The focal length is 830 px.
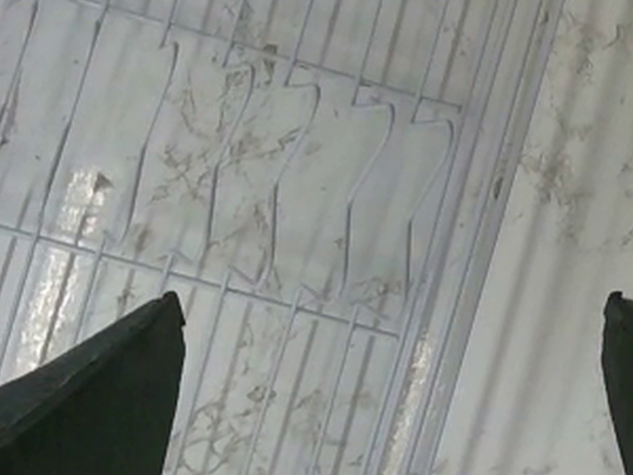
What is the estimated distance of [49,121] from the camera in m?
0.410

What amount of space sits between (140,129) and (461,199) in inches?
6.25

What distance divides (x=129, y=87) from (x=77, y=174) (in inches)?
1.92

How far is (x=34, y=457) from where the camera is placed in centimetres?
9.5

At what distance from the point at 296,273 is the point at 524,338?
11.5 centimetres

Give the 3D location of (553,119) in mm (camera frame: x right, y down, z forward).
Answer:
(116, -58, 392)

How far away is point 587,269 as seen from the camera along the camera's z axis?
1.289 ft

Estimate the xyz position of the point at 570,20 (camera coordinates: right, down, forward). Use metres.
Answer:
(0.125, -0.107, 0.391)

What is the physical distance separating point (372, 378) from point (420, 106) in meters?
0.134

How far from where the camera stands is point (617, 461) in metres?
0.394

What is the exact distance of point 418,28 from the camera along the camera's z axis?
396 millimetres

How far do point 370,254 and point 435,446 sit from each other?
0.099 meters

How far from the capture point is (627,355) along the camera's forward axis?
5.16 inches

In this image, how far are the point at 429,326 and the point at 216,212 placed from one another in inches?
4.60

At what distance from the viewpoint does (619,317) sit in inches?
5.36

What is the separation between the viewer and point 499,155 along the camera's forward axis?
39.5cm

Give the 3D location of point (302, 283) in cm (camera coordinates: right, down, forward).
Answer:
(-0.6, 2.2, 40.3)

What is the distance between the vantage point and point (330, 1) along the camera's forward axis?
1.309ft
